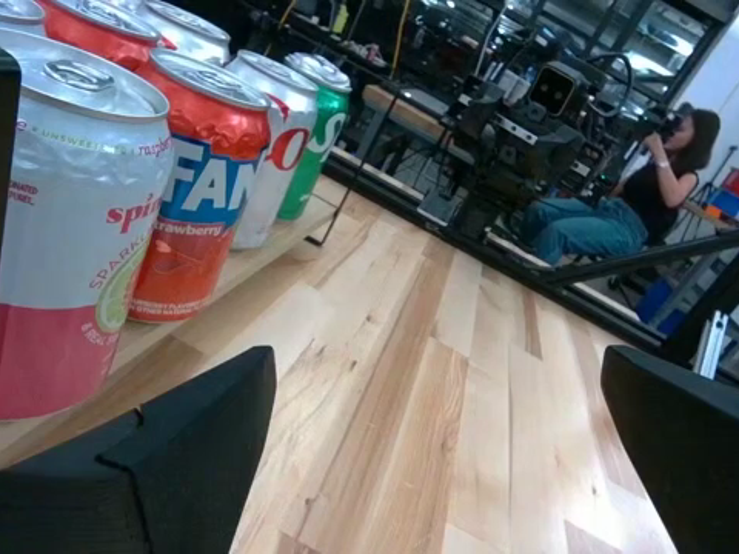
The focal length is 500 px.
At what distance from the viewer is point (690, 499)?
7.7cm

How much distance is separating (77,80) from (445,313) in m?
0.464

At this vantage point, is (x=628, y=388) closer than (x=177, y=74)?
Yes

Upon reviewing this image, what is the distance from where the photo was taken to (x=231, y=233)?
0.279m

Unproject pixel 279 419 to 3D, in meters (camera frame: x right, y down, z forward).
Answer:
(-0.060, 0.095, 0.334)

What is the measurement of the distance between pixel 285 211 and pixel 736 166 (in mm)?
4470

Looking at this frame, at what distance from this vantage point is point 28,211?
0.499ft

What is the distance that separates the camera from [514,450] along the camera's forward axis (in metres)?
0.412

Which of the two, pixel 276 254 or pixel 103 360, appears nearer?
pixel 103 360

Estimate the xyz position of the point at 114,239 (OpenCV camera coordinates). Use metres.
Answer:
(-0.087, -0.013, 0.174)

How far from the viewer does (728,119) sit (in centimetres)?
370.4

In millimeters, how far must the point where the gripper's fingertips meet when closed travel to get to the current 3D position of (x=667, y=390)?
44

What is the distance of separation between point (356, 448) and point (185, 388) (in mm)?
274

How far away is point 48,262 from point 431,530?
0.861 feet

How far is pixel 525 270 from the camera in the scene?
77.6 centimetres

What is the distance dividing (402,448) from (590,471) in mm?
197

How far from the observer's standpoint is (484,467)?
38.0 cm

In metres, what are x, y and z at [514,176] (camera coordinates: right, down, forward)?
(0.173, -0.120, 0.586)

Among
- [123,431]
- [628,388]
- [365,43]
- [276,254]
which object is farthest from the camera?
[365,43]

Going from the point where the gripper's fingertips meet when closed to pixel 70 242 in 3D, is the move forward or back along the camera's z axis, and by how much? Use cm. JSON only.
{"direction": "forward", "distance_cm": 5.5}

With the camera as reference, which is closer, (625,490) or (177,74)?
(177,74)

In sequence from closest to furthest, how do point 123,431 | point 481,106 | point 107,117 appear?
point 123,431, point 107,117, point 481,106

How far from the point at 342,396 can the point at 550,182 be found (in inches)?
14.77

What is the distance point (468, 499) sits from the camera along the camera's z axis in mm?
345

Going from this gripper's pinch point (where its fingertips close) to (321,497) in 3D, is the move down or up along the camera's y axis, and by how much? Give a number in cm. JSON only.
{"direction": "down", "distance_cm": 11.1}

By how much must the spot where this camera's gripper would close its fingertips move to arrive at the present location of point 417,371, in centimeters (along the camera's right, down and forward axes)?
(2.9, 6.5, 34.0)

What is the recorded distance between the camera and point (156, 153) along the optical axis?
17.4 centimetres
